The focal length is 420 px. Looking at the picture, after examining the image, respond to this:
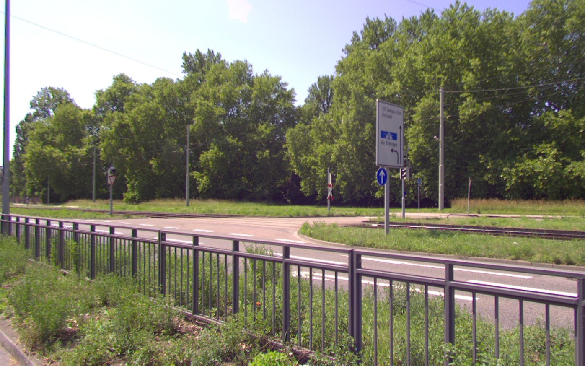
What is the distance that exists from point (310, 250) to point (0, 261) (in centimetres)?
776

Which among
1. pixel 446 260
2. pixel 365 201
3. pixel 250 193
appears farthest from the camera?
pixel 250 193

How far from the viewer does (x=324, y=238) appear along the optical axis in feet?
48.1

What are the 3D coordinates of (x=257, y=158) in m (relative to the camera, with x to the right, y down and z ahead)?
(-5.12, -3.53, 63.10)

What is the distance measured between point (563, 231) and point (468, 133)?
28.6m

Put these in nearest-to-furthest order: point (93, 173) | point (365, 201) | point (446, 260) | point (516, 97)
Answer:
1. point (446, 260)
2. point (516, 97)
3. point (365, 201)
4. point (93, 173)

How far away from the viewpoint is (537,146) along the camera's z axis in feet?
125

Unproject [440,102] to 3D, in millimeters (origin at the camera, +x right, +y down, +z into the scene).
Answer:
(15608, -8271, 43196)

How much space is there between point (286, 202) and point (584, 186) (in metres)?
43.6

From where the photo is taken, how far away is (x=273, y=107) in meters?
70.1

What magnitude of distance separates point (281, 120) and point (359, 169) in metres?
28.1

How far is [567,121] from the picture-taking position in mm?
36406

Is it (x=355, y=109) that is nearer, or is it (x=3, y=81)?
(x=3, y=81)

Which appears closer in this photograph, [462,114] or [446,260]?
[446,260]

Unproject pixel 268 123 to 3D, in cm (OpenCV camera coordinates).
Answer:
(-388, -958, 6987)

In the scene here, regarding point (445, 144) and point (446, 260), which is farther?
point (445, 144)

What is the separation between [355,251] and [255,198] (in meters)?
54.0

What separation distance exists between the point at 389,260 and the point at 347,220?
1743cm

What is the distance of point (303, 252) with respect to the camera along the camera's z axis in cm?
1235

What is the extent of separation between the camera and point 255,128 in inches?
2793

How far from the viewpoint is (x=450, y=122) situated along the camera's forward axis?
4166 centimetres

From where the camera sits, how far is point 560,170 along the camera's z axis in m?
35.1

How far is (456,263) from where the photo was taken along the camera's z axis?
1014cm
